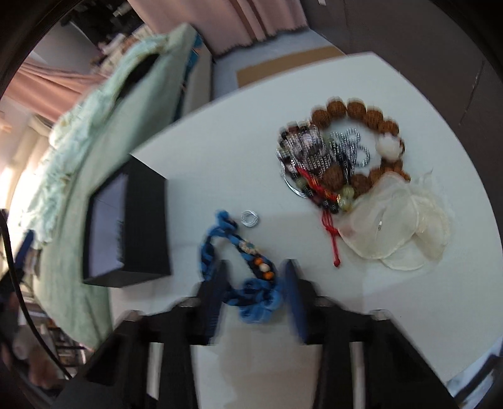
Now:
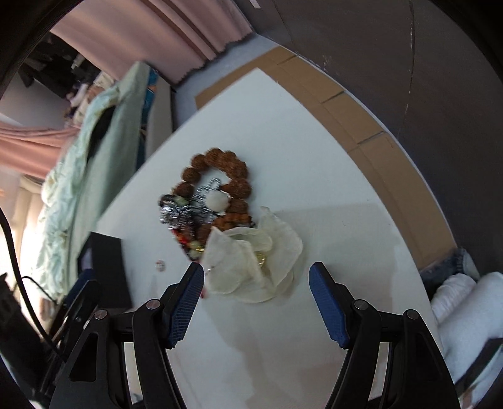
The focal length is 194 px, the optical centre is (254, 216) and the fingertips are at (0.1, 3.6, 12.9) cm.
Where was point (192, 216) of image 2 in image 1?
[343, 158]
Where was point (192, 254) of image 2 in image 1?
[341, 203]
